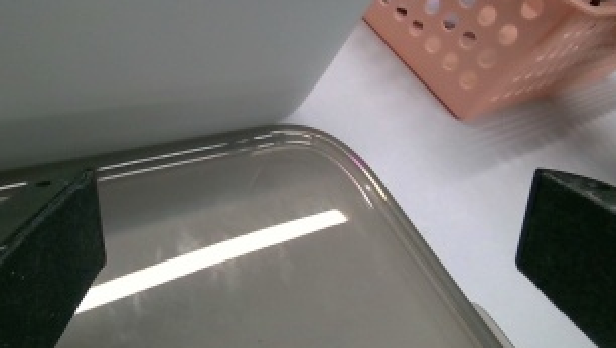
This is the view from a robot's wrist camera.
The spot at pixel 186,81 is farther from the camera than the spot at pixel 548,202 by 1.8 inches.
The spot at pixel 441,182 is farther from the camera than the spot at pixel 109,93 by 4.2 inches.
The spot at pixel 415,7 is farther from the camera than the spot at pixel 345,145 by 2.5 inches.
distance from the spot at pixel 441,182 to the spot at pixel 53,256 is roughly 7.6 inches
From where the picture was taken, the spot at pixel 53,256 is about 2.7 inches away.
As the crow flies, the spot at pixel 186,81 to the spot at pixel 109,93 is 0.9 inches.
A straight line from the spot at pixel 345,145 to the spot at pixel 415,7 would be 4.6 inches long.
